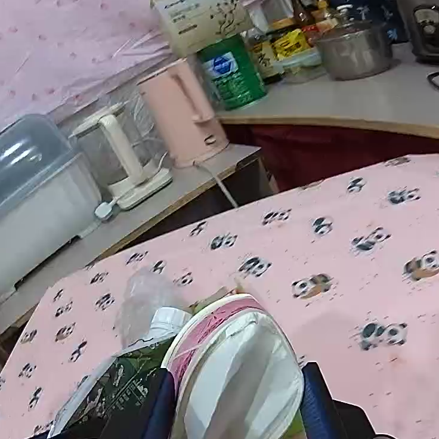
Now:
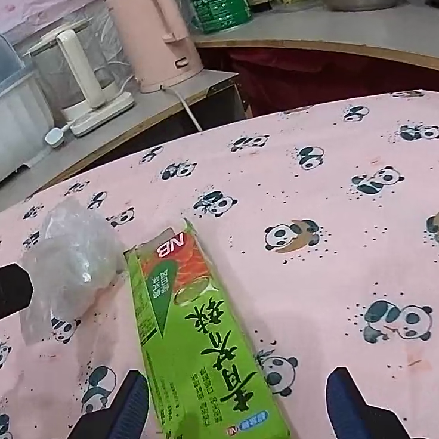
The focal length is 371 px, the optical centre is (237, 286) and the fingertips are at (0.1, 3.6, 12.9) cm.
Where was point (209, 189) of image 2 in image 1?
[249, 256]
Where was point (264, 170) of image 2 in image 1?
[289, 239]
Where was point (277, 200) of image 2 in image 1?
[300, 261]
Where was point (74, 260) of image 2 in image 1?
[155, 313]
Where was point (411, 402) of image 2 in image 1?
[392, 383]
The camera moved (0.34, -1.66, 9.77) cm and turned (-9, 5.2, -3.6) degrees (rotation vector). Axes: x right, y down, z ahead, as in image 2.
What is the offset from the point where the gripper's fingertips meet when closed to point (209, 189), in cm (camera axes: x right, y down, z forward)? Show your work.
Same point in image 1: (249, 256)
Lens distortion: small
Corrected for the turn = (249, 256) rotated by (9, -5.2, 3.6) degrees = (219, 196)
Shift in x = 219 - 209 = 10 px
Pixels from centre = 219 - 237 = -18 px
Depth = (focal length · move right - pixels from centre · move ahead) / shift = (371 · 0.34 - (-18) · 9.77) / 10 = (126.14 - (-175.86)) / 10 = 302 / 10 = 30.2 cm
Right of the camera ≈ -2.4 cm
Down from the camera ≈ -8.1 cm
Offset = (right, down, depth) - fingertips = (-2.4, -8.1, 30.2) - (0.1, 3.6, 12.9) = (-2.5, -11.7, 17.3) cm
If I closed now, would that point be between the fingertips? no
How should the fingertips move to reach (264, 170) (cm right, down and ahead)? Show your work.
Same point in image 1: (289, 239)
Lens distortion: too large to triangulate
Depth by eye ≈ 28.9 cm
Right of the camera ≈ 2.2 cm
Down from the camera ≈ -9.4 cm
Offset = (right, down, depth) - fingertips = (2.2, -9.4, 28.9) - (0.1, 3.6, 12.9) = (2.1, -13.0, 16.0) cm
If I closed now, would that point be between the fingertips? no
